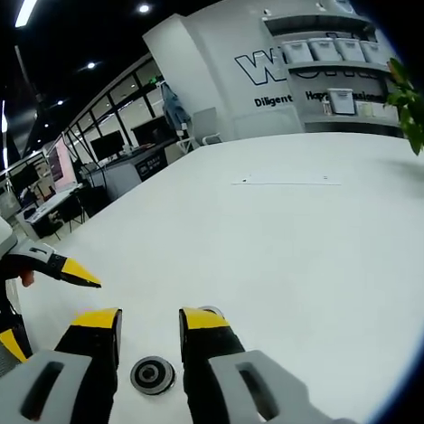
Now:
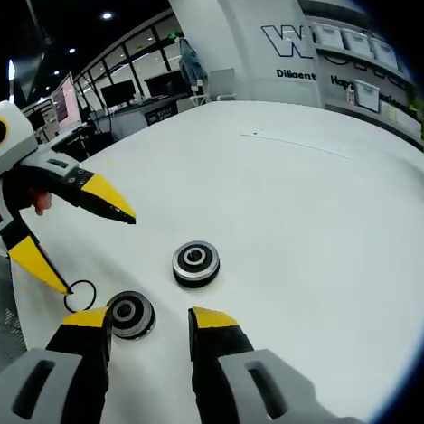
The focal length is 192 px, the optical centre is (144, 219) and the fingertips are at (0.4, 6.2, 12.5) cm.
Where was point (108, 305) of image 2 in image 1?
[132, 370]
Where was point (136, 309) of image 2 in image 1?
[159, 372]
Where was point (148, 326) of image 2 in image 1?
[170, 384]
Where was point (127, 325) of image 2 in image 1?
[151, 385]
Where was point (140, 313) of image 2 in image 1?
[162, 374]
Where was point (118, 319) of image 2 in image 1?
[144, 380]
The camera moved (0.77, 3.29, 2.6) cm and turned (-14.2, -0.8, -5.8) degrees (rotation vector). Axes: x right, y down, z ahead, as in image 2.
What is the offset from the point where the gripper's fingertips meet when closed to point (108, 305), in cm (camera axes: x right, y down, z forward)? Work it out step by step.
Same point in image 1: (132, 370)
Lens distortion: too large to triangulate
Depth by eye ≈ 15.1 cm
Right of the camera ≈ -3.1 cm
Down from the camera ≈ 7.4 cm
From the fingertips = (right, down, depth) − fingertips = (-3.1, 7.4, 15.1) − (0.4, 6.2, 12.5) = (-3.5, 1.2, 2.6) cm
Between the fingers? no
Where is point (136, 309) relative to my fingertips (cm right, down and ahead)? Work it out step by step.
Same point in image 1: (159, 372)
Lens distortion: too large to triangulate
Depth by eye ≈ 14.0 cm
Right of the camera ≈ -0.6 cm
Down from the camera ≈ 7.2 cm
From the fingertips = (right, down, depth) − fingertips = (-0.6, 7.2, 14.0) − (0.4, 6.2, 12.5) = (-1.0, 1.0, 1.5) cm
Between the fingers? maybe
